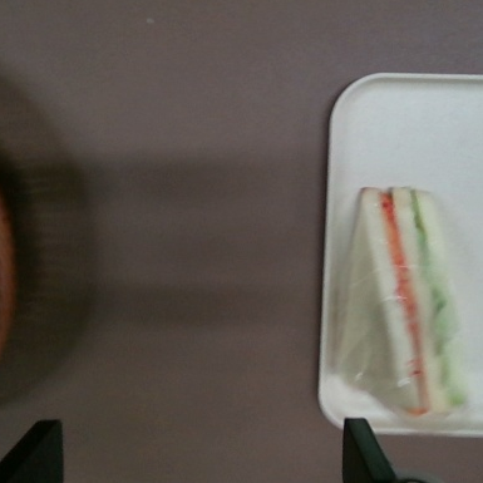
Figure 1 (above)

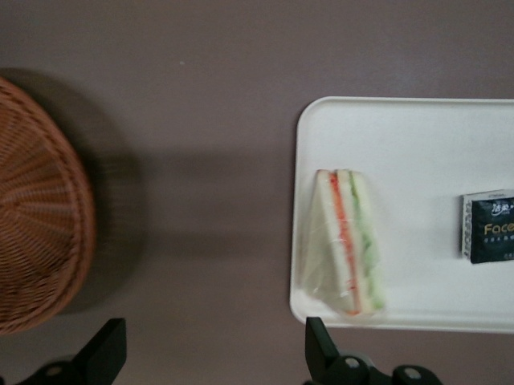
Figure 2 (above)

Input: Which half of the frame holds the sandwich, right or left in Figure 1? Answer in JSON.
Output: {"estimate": "right"}
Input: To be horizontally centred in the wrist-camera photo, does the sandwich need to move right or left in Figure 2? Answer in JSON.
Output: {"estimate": "left"}
